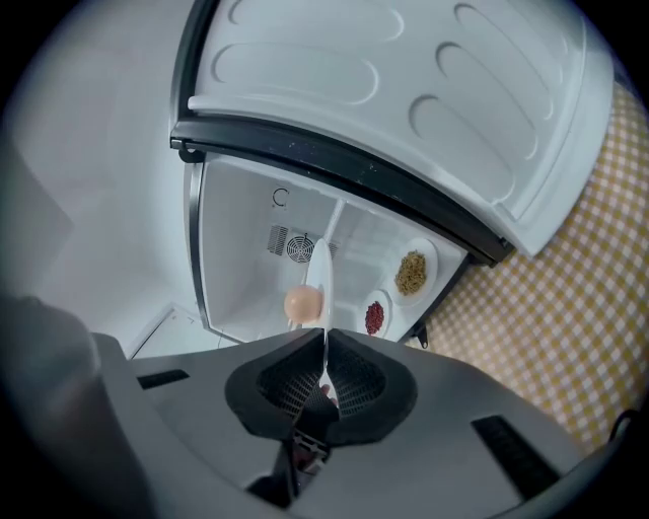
> For this image, is the camera closer to the surface at (342, 193) or not, when compared with the surface at (458, 203)? Reply YES or NO.
NO
> Can you see the egg? Reply YES or NO.
YES
